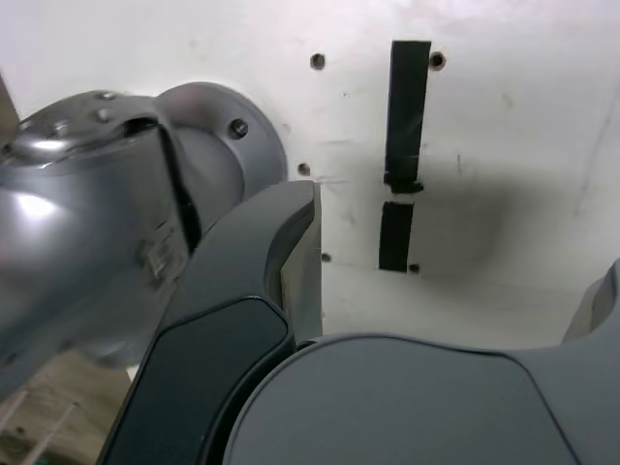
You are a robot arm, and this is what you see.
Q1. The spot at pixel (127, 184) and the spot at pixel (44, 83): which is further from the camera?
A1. the spot at pixel (44, 83)

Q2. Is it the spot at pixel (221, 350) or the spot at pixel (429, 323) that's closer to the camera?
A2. the spot at pixel (221, 350)

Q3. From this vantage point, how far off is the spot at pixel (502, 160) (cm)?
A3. 21.7 cm

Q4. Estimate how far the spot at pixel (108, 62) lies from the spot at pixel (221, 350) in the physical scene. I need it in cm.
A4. 25.7 cm

